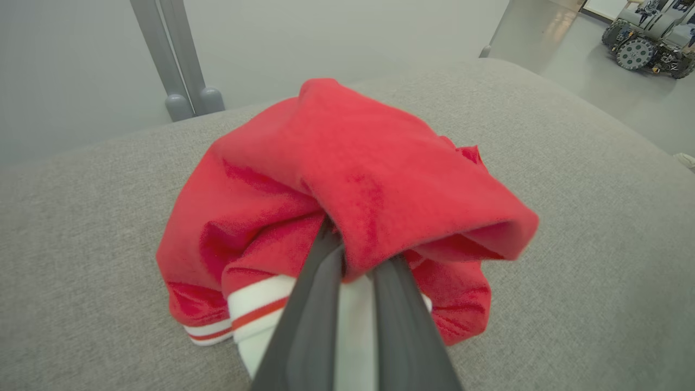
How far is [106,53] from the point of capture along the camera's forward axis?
412 mm

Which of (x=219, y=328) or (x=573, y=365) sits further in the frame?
(x=573, y=365)

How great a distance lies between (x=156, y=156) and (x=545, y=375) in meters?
0.349

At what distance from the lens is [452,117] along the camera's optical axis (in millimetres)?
342

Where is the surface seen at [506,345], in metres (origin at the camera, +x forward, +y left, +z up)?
(0.170, -0.106, -0.104)

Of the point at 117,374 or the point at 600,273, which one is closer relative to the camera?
the point at 117,374

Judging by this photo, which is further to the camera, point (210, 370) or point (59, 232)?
point (59, 232)

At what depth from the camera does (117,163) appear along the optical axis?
23.2 centimetres

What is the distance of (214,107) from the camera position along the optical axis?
1.856ft

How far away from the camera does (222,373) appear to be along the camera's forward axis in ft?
0.459

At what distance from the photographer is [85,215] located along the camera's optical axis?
7.48 inches

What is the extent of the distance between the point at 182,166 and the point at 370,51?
0.608 meters

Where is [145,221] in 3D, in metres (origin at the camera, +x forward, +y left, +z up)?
(0.192, 0.148, -0.026)

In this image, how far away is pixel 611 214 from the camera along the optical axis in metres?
0.266

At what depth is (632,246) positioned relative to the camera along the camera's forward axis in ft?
0.803

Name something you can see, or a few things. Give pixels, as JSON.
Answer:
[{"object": "wheeled machine", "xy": [646, 37]}, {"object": "red garment", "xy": [348, 163]}]

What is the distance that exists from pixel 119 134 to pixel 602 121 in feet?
2.831

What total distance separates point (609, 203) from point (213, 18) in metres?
0.640
